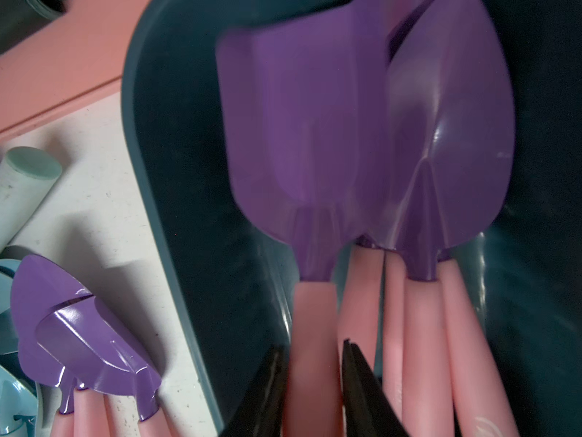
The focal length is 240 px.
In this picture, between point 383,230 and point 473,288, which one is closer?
point 383,230

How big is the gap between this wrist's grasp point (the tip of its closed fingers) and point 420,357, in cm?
5.7

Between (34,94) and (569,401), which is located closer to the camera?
(569,401)

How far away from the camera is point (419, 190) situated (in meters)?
0.10

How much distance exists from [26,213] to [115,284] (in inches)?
2.88

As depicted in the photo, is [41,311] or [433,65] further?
[41,311]

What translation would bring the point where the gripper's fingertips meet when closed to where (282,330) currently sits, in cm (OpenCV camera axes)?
(-1.4, 2.3, 7.8)

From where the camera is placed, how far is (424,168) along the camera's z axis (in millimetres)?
102

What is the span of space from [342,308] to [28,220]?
25.0 centimetres

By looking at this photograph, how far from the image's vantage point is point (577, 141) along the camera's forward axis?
7.8 centimetres

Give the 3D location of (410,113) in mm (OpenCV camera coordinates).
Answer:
(50, -41, 97)

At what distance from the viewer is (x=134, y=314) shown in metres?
0.21

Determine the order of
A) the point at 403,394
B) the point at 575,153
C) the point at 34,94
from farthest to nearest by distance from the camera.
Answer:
the point at 34,94, the point at 403,394, the point at 575,153

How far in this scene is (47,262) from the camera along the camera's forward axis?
175 millimetres

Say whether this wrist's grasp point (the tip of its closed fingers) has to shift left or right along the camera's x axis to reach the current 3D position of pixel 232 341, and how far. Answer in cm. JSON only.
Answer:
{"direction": "left", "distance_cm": 3.9}

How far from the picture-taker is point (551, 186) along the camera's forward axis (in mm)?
92

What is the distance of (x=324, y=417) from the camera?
2.89 inches

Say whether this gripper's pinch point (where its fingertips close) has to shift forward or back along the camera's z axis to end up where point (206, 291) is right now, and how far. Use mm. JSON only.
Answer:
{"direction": "forward", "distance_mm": 27}

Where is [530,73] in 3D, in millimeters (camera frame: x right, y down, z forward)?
(95, -53, 88)

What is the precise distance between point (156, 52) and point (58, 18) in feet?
0.44

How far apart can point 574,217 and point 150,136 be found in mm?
170

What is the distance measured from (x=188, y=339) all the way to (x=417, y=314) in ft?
0.34

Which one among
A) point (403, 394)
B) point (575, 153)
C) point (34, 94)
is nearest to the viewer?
point (575, 153)

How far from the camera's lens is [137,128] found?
0.10 m

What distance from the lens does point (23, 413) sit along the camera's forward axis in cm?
23.7

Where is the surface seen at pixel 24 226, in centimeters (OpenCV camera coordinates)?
(-20.9, 0.6, 21.1)

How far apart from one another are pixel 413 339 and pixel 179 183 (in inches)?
5.09
